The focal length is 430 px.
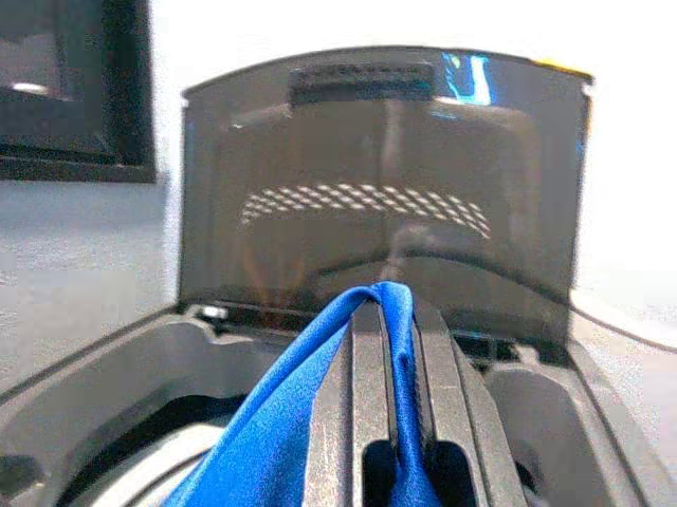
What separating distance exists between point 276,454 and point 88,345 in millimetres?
419

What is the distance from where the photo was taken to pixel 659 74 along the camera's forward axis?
0.480 meters

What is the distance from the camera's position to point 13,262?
0.526m

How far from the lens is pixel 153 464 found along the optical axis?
0.439m

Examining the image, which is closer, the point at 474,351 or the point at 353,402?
the point at 353,402

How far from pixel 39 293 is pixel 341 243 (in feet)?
1.347

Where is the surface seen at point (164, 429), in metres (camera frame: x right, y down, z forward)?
(-0.192, 0.199, 0.471)

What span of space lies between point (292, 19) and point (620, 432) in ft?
1.943

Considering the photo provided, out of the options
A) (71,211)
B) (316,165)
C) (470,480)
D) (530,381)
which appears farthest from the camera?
(71,211)

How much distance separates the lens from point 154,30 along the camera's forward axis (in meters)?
0.635

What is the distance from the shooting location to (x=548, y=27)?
508mm

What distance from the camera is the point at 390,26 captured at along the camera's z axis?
556 mm

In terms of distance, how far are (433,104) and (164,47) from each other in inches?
17.17

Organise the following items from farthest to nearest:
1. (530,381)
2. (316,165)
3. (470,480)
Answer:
(316,165), (530,381), (470,480)

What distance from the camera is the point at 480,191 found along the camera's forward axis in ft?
1.363

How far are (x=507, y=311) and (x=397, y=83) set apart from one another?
0.247 meters

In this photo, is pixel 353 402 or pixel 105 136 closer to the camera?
pixel 353 402

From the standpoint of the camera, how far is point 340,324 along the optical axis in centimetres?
10.5

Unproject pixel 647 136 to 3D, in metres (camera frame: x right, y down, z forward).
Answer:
(0.351, -0.127, 0.484)

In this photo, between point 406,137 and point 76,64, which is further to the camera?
point 76,64

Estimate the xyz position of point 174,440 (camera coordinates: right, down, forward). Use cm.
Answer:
(-17.8, 20.8, 46.2)

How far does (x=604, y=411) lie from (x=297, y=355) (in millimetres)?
298

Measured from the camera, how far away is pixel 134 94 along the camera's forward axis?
2.096 feet
